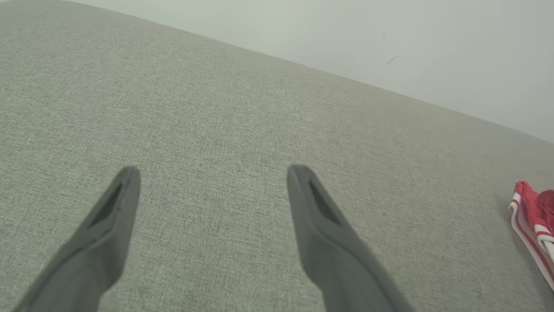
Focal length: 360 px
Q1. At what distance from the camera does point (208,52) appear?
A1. 41.0cm.

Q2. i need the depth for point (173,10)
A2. The camera is 60.3cm from point (173,10).

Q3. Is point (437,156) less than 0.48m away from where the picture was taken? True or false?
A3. true

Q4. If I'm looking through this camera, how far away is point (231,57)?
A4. Its depth is about 41.8cm.

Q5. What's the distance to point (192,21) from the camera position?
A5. Roughly 61.6cm from the viewpoint.

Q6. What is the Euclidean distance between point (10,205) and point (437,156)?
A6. Just about 35.8cm.

